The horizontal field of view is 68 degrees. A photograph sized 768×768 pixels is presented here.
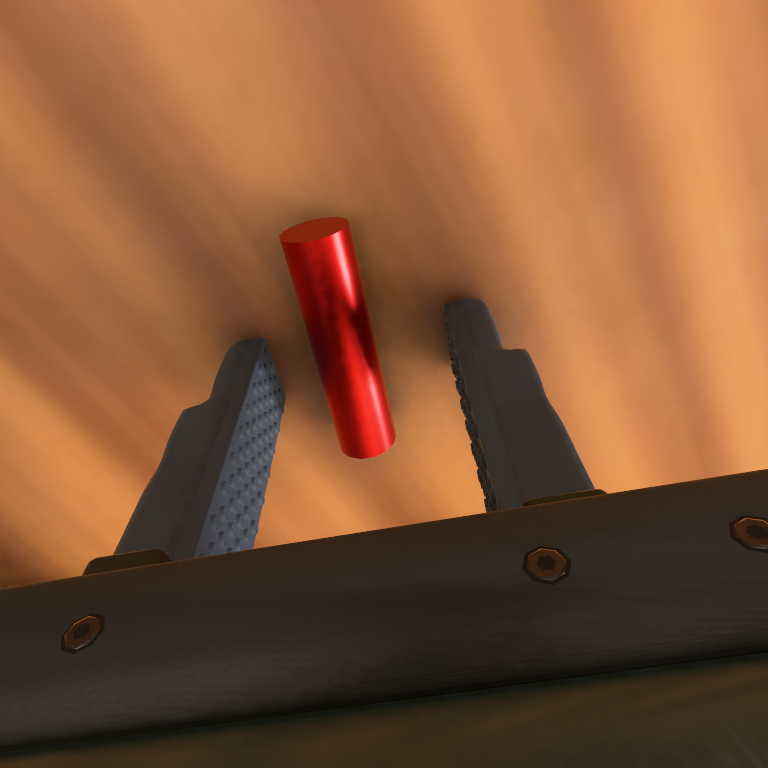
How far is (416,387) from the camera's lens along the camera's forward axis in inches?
6.25

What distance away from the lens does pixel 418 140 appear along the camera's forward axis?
12.4 cm

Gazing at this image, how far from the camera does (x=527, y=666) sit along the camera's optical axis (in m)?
0.050

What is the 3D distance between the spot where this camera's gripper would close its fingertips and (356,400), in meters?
0.017

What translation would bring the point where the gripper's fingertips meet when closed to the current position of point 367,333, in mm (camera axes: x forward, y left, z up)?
(-16, -2, 4)

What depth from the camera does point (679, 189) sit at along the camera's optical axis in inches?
5.18

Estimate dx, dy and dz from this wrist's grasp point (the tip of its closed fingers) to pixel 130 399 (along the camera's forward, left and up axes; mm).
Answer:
(6, 64, -13)

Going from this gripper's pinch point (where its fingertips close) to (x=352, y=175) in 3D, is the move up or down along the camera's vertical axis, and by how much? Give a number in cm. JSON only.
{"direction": "up", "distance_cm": 3.8}

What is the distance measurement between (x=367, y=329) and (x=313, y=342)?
0.043 ft

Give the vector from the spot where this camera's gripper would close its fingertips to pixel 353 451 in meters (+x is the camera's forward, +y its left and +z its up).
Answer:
(-0.001, 0.002, -0.026)

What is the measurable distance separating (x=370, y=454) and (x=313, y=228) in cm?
6.0

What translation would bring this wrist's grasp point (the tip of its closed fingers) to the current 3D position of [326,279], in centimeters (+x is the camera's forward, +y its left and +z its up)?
(-2.8, 0.7, 1.4)

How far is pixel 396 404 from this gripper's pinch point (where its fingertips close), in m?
0.020

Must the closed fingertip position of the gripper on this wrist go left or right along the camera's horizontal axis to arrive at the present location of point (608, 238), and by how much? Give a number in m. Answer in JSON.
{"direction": "right", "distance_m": 0.060}

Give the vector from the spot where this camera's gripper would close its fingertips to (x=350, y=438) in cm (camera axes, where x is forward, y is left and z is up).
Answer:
(-0.4, 0.3, -2.3)

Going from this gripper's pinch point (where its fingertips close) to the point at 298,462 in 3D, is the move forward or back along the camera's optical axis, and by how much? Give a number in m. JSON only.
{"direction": "forward", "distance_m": 0.020}

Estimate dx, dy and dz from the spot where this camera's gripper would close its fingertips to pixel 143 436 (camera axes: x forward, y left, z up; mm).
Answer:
(13, 64, -24)

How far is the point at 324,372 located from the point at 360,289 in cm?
2.2

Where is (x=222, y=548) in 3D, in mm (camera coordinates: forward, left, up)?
(98, 28, -28)

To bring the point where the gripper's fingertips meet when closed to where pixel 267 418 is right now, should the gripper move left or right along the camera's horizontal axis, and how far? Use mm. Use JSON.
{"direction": "left", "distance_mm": 22}
